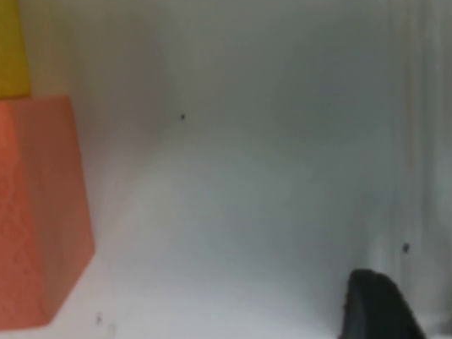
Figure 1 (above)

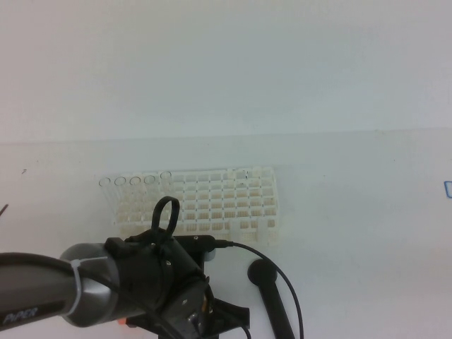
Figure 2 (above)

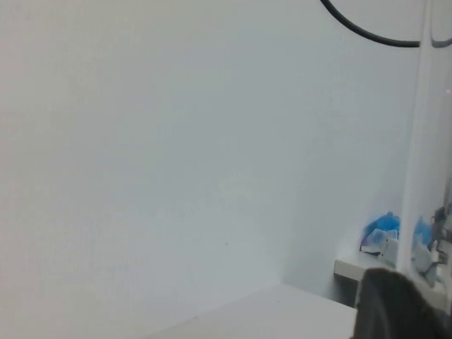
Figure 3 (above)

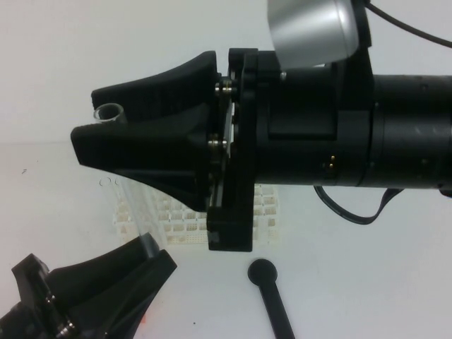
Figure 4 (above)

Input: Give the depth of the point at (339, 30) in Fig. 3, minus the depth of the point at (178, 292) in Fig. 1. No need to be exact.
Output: 68 cm
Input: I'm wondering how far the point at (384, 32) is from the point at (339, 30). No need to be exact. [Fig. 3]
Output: around 14 cm
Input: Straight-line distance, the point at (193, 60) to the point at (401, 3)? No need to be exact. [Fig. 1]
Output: around 5 cm
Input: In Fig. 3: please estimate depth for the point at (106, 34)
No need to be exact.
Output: around 49 cm
